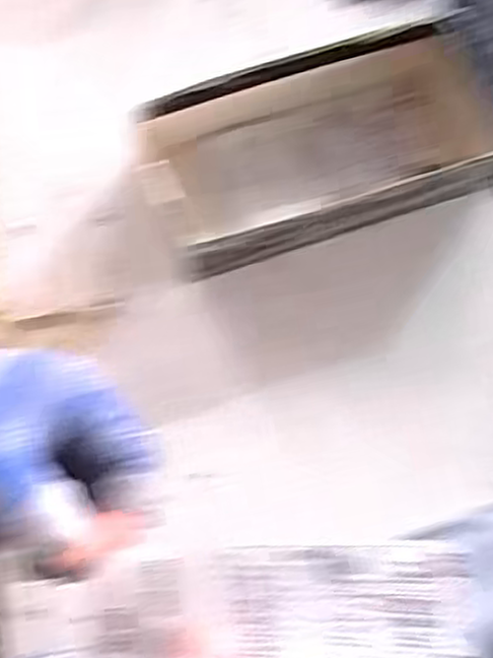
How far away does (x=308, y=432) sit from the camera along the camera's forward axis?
0.452 m

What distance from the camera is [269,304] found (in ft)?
1.544

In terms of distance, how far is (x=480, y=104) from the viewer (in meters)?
0.509

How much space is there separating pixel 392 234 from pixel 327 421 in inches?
4.99

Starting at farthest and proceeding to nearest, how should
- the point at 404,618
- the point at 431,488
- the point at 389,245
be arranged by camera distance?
the point at 389,245 > the point at 431,488 > the point at 404,618

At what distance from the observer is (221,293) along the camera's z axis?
46.9 centimetres

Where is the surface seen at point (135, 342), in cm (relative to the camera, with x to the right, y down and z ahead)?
(-6.7, 0.8, 45.7)

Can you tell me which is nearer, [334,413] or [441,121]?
[334,413]

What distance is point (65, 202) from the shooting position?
1.583 feet

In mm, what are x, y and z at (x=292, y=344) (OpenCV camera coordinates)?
(28, 9, 467)

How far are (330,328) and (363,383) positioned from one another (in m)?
0.039

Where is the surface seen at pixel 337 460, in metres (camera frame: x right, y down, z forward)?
(0.052, 0.075, 0.447)

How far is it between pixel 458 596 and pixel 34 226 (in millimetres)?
328

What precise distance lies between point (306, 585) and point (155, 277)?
0.772 feet

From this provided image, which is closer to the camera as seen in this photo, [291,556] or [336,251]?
[291,556]

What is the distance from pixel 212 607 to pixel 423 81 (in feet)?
1.236

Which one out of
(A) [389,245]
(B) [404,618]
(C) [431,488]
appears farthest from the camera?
(A) [389,245]

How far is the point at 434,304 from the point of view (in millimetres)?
471

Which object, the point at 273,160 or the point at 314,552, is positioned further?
the point at 273,160

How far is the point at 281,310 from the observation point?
1.546ft

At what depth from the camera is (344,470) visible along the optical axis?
44.5 centimetres

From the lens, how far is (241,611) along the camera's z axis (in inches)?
10.97

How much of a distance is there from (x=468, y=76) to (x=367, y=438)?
253 millimetres
